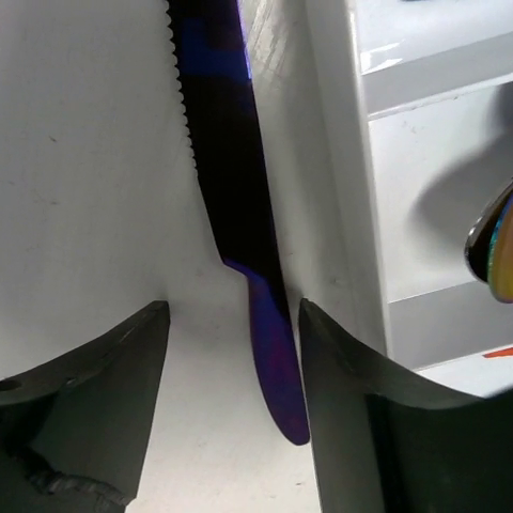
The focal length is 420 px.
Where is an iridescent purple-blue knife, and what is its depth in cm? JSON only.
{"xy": [213, 64], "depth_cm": 10.7}
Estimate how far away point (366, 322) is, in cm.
13.7
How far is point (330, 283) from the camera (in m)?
0.15
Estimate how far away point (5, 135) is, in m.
0.11
